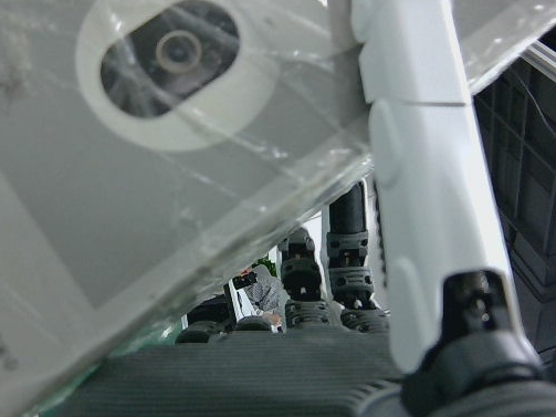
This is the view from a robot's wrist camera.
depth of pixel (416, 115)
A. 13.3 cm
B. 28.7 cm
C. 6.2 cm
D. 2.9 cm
A

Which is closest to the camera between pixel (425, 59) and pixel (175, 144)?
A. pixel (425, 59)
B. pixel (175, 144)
A

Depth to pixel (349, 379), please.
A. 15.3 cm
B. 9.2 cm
A

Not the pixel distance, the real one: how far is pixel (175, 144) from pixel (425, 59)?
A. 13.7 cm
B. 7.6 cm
A

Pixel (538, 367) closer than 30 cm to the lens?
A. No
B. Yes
B

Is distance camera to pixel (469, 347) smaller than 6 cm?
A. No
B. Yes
A

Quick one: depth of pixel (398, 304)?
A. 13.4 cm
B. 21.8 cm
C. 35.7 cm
A

